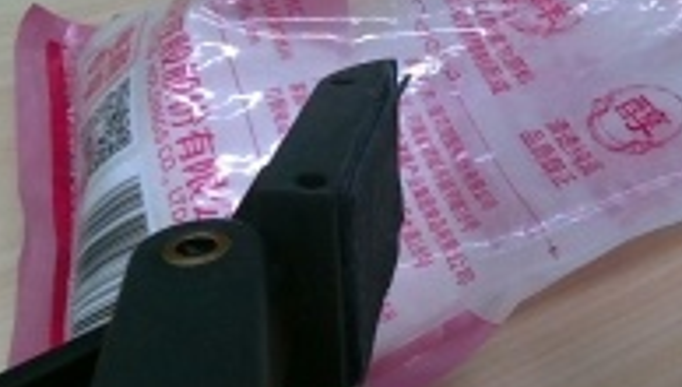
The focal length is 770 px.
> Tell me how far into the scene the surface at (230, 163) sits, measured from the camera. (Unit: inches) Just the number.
6.3
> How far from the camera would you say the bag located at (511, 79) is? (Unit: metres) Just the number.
0.165
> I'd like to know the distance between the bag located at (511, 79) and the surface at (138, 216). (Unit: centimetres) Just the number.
8.1
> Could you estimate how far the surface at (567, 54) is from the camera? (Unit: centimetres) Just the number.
16.6
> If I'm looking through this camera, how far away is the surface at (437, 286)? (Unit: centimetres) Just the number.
13.8
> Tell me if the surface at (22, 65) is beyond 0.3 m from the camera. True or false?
False
